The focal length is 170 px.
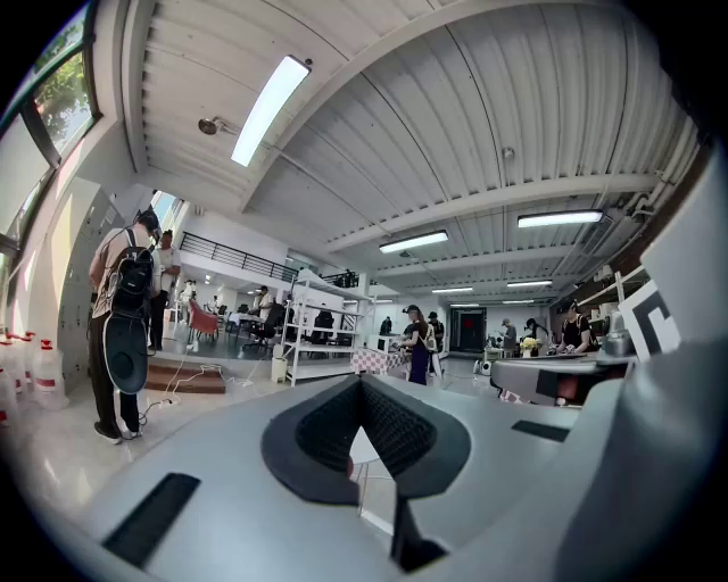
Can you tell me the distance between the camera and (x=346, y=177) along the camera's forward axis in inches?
75.20

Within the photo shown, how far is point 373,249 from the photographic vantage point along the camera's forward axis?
3827 mm

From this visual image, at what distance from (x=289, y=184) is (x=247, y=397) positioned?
2878 millimetres

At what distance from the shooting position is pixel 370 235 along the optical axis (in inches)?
114.12

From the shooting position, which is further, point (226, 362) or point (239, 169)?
point (226, 362)

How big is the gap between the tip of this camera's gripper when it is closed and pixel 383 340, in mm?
2500

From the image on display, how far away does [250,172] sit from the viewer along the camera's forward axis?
179.7cm

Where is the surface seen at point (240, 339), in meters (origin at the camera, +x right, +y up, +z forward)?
(-3.188, -1.231, 4.016)

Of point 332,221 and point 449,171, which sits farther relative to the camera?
point 332,221

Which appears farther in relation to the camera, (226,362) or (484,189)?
(226,362)

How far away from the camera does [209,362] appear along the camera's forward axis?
201.3cm

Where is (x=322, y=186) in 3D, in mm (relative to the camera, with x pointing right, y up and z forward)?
(-497, 1448, 2085)

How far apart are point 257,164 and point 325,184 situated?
927 millimetres

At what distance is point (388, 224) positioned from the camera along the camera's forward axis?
8.649ft

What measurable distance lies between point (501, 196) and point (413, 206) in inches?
45.94

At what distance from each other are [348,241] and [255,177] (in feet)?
6.339

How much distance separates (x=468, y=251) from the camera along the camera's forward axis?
326.5 cm

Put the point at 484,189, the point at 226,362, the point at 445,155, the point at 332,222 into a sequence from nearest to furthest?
1. the point at 445,155
2. the point at 484,189
3. the point at 226,362
4. the point at 332,222

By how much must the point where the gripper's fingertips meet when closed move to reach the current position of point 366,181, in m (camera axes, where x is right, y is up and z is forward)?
(0.087, 1.473, 1.831)

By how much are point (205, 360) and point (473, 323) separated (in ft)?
23.611

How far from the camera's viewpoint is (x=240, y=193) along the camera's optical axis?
2.206 m

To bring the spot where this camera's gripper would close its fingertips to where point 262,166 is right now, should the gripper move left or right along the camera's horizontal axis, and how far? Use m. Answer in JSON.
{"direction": "left", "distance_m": 1.092}

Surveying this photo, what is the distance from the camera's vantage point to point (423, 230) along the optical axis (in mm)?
2806

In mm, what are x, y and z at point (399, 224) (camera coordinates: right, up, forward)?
(619, 1060, 2486)

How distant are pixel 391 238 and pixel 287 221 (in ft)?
6.649

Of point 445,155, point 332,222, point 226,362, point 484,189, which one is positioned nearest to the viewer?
point 445,155

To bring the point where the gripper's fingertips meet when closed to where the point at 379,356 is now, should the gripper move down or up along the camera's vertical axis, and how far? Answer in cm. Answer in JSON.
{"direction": "down", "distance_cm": 83.8}
